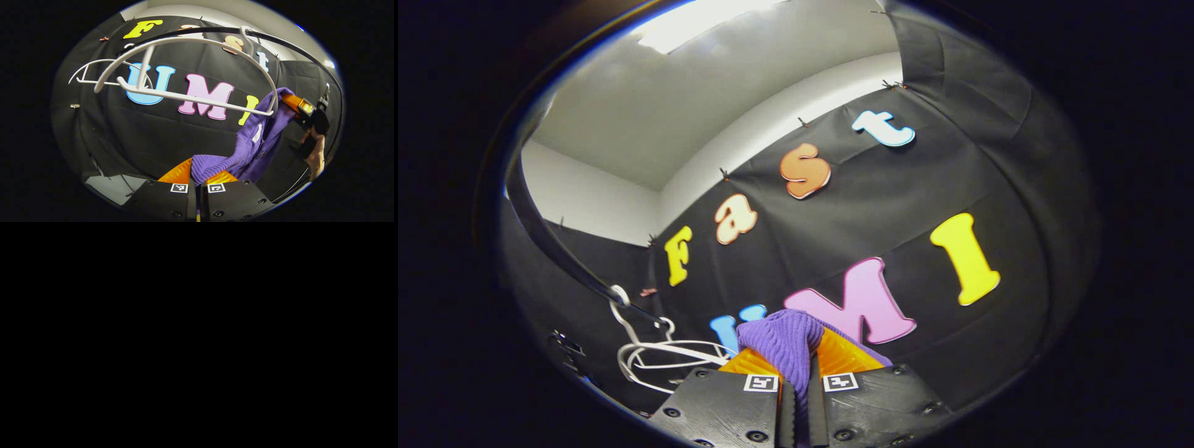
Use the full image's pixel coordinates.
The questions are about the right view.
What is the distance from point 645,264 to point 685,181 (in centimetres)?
123.6

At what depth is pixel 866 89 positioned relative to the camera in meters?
1.209

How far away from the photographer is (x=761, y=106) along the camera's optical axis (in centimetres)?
163.1

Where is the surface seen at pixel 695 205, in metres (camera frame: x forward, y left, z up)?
(0.991, 0.568, 0.147)

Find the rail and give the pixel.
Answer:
[559,249]

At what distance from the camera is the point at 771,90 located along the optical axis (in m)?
1.564

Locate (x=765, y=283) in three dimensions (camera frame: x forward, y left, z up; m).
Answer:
(0.648, 0.114, -0.214)

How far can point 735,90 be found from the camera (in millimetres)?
1415

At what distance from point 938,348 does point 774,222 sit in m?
0.705

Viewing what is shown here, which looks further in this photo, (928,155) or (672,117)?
(672,117)

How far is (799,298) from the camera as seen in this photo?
1.863 feet

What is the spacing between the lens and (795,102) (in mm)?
1517

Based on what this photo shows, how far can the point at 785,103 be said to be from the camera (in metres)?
1.583

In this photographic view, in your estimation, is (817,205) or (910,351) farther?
(817,205)

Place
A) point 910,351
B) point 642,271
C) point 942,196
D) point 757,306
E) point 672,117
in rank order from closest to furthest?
point 910,351, point 942,196, point 757,306, point 642,271, point 672,117

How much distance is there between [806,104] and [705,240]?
1.532 metres

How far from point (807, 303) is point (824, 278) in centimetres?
10.0

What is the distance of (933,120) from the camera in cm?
53.7
